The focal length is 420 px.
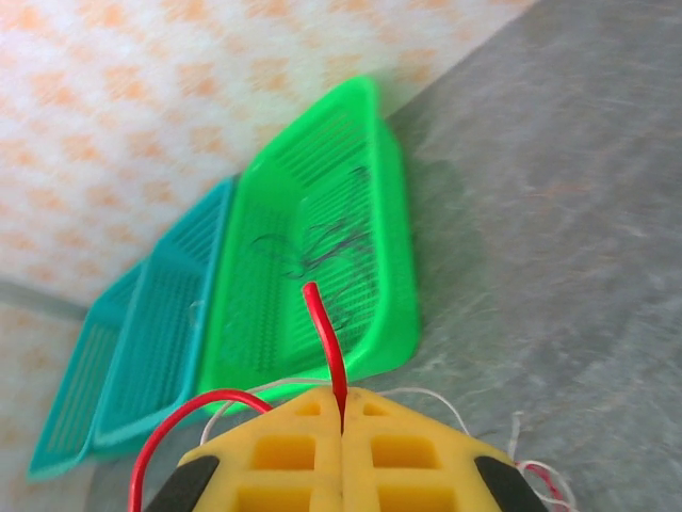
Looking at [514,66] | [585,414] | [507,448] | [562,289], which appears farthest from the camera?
[514,66]

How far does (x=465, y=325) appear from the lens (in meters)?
0.365

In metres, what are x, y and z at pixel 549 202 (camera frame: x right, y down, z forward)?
(0.177, -0.044, 0.360)

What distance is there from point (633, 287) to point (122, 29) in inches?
22.89

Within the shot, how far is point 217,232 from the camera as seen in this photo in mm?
551

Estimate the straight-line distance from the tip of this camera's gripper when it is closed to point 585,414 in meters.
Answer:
0.250

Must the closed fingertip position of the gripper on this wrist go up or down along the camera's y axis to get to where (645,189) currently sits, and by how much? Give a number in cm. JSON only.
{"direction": "up", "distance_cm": 8.2}

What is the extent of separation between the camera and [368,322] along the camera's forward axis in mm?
436

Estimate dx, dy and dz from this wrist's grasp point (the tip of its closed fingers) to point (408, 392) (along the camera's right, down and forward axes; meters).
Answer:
(0.057, 0.090, 0.281)

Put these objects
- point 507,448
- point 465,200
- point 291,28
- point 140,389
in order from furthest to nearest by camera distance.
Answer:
1. point 140,389
2. point 291,28
3. point 465,200
4. point 507,448

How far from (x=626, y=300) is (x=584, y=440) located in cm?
9.9

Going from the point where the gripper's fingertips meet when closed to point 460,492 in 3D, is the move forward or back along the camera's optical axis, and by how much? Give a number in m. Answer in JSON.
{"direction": "back", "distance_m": 0.037}

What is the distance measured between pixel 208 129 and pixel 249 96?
83 millimetres

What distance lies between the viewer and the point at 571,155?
364 millimetres

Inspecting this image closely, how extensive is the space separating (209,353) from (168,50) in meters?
0.370

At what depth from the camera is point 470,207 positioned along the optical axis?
418 mm

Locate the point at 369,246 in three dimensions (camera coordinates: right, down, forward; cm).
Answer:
(2.8, -0.7, 48.8)

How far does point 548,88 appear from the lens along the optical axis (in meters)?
0.415

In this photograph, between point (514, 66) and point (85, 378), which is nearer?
point (514, 66)

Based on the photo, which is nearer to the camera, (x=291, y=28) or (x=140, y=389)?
(x=291, y=28)

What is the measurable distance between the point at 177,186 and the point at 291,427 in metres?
0.670

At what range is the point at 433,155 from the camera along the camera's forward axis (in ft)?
1.613

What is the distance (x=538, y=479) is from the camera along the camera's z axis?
0.276 meters

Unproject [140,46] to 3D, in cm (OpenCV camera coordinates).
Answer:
(-25.0, -25.1, 50.3)

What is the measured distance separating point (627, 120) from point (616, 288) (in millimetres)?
150

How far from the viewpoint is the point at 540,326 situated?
31.9 centimetres

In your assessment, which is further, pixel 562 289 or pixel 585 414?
pixel 562 289
